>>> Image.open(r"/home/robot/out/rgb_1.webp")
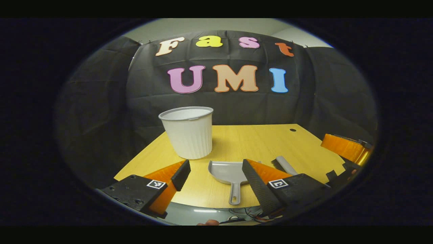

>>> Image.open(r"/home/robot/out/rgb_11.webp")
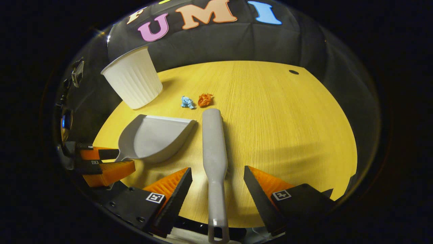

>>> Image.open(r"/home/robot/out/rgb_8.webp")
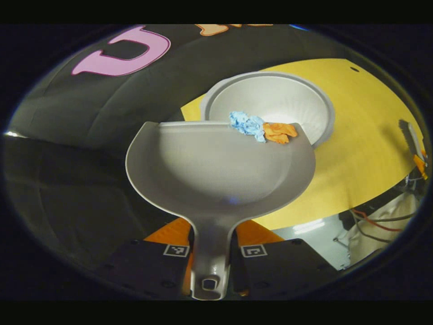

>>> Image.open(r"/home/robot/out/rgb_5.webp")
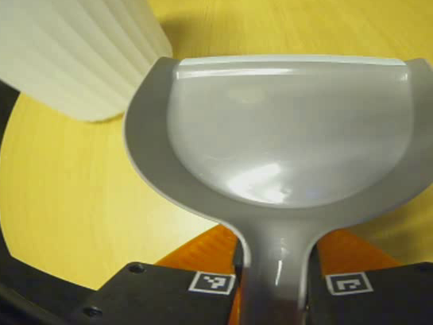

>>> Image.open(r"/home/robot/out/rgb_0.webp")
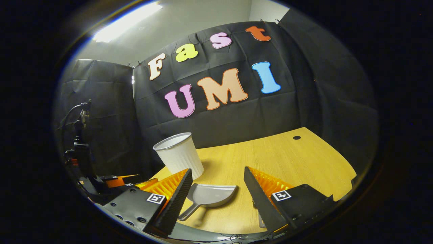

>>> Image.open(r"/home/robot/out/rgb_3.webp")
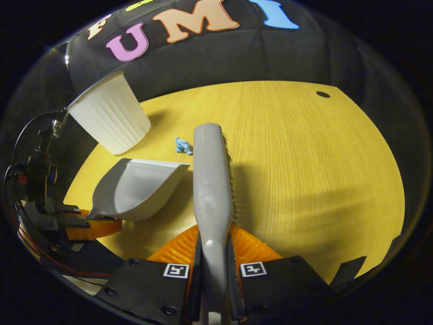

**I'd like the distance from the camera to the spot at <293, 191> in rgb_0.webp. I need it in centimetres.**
5.9 cm

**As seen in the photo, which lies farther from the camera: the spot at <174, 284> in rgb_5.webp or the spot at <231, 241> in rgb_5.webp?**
the spot at <231, 241> in rgb_5.webp

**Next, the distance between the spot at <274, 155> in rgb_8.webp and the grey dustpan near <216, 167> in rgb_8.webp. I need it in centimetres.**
7.3 cm

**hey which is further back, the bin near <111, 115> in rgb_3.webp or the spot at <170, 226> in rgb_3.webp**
the bin near <111, 115> in rgb_3.webp

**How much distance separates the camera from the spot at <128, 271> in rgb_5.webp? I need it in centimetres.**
8.4 cm

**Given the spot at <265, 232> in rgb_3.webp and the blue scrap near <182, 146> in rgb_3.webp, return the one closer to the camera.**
the spot at <265, 232> in rgb_3.webp

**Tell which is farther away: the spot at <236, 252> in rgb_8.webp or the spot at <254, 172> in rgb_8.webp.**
the spot at <254, 172> in rgb_8.webp

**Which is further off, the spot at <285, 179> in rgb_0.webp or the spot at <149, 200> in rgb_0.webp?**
the spot at <285, 179> in rgb_0.webp

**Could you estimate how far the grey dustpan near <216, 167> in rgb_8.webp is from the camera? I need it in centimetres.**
15.8 cm

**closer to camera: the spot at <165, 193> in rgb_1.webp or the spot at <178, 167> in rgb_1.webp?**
the spot at <165, 193> in rgb_1.webp

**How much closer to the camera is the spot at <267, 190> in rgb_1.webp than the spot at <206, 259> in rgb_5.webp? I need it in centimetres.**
3.9 cm

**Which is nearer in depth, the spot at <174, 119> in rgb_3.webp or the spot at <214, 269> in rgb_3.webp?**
the spot at <214, 269> in rgb_3.webp

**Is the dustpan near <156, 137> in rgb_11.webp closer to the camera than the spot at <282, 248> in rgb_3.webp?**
no

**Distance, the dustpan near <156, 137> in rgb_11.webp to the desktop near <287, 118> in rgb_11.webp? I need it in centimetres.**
30.4 cm

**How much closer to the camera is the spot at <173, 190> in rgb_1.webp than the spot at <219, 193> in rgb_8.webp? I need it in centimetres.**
7.0 cm

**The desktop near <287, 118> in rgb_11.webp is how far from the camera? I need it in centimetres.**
20.3 cm

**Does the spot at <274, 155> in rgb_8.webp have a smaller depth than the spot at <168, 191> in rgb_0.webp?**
no

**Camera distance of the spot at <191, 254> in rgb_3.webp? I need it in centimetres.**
8.3 cm

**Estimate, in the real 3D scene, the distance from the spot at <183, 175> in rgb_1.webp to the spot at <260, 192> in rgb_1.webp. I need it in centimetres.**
8.5 cm

